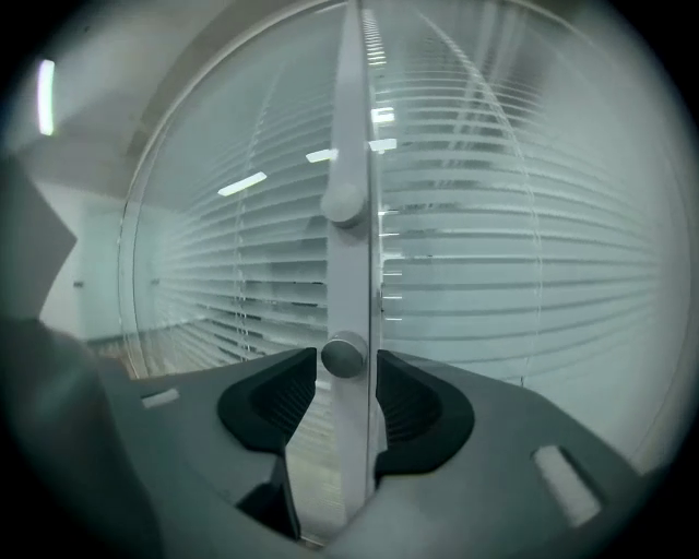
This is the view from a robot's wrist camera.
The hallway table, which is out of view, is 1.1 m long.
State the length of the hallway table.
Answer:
The hallway table is 1.1 m long.
How far off is the small round grey knob located at <343, 358> from whoever took this picture?
Answer:
It's roughly 112 mm from the lens.
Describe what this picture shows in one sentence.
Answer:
A fisheye view shows a gripper with black ridged fingers in front of glass panels with white blinds behind them and a pale vertical bar with round knobs.
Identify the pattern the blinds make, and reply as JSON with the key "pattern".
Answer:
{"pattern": "horizontal stripes"}
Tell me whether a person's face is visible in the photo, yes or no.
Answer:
No, no face is visible.
